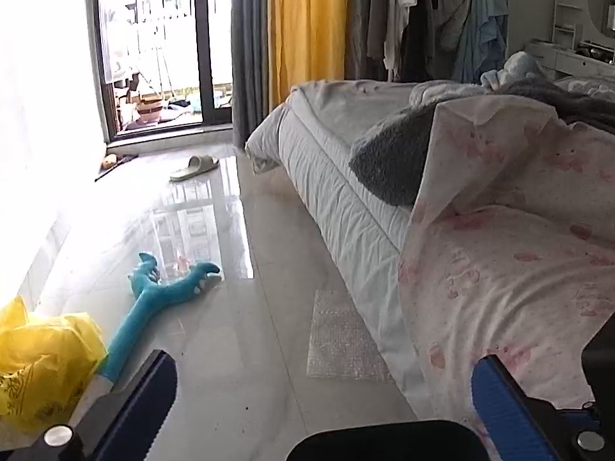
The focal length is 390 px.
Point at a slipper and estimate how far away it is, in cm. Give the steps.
Pixel: (198, 163)
Edge pixels: (170, 175), (214, 158)
Span in pixels = sqrt((214 - 170)^2 + (175 - 158)^2) = 47 px
Actual span: about 21.7 cm
Distance from the camera = focal length * actual span / span in pixels = 390 * 21.7 / 47 = 180.1 cm
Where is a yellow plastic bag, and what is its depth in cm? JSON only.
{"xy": [35, 365], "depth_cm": 58.5}
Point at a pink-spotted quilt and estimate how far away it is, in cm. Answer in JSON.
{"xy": [539, 221], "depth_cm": 45.7}
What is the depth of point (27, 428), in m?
0.56
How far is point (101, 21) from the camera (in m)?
1.64
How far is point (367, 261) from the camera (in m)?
0.62
